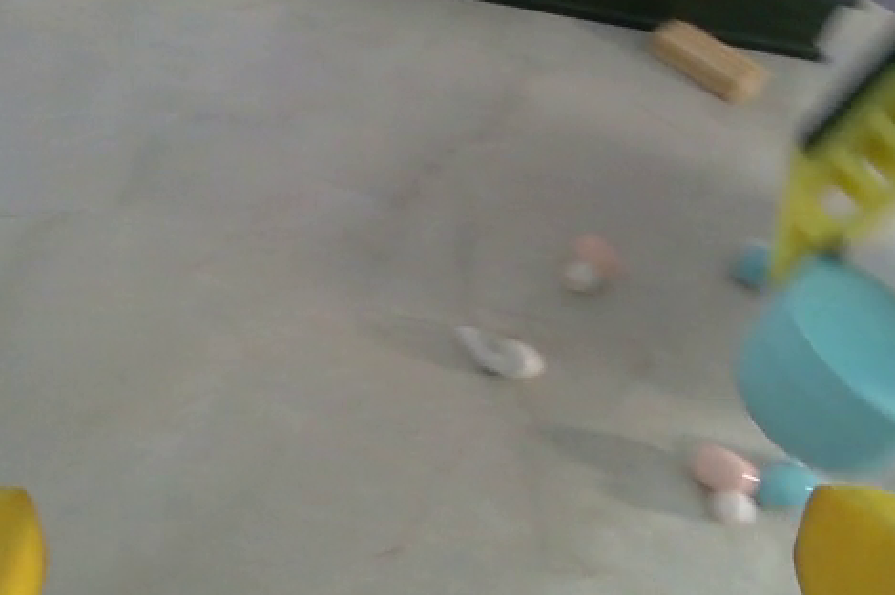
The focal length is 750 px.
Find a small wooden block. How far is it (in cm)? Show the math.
Location: (726, 73)
Opposite edges: (657, 31), (759, 92)
Span in the image = √((759 - 657)² + (92 - 31)²) = 119 px
True span ≈ 7.0 cm
Depth = focal length × true span / span in the image = 750 × 7.0 / 119 = 44.1 cm
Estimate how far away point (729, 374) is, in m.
0.30
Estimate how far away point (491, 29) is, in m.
0.44
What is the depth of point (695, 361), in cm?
29.9
